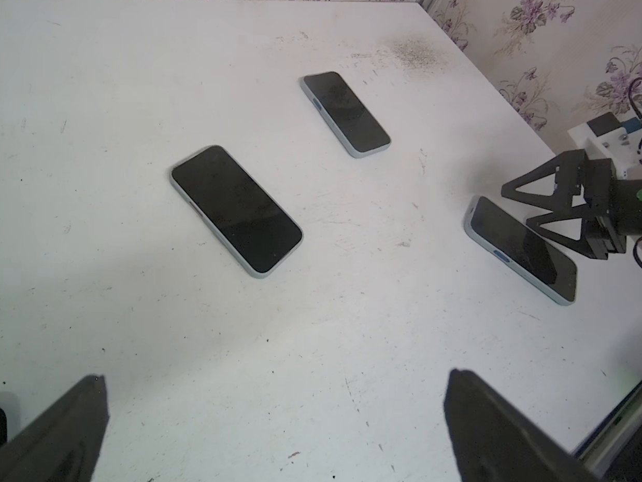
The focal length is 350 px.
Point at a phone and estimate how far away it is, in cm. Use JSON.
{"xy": [253, 226], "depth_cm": 36.4}
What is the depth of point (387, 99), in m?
0.565
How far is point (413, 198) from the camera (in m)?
0.462
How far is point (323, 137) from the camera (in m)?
0.477
